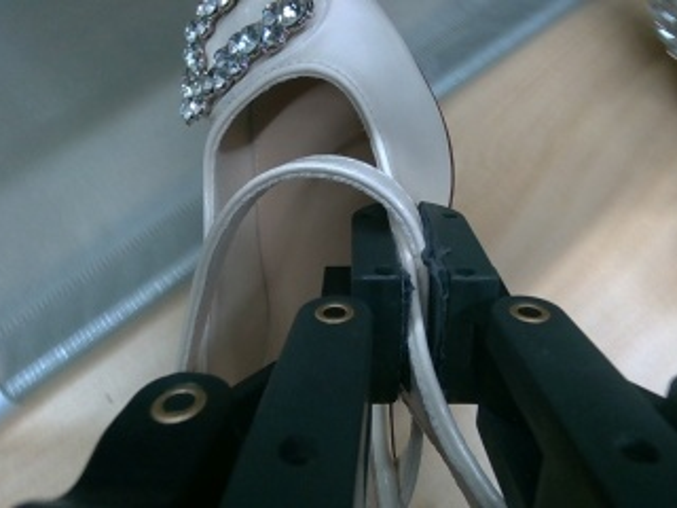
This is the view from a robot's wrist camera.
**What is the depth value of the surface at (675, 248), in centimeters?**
18 centimeters

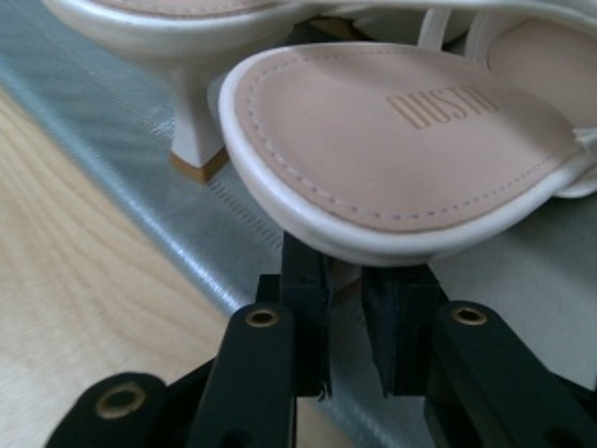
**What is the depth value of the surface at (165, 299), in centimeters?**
13 centimeters

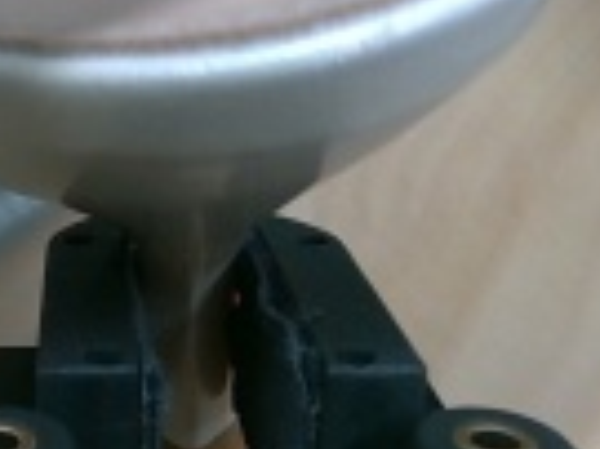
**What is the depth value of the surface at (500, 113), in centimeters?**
20 centimeters

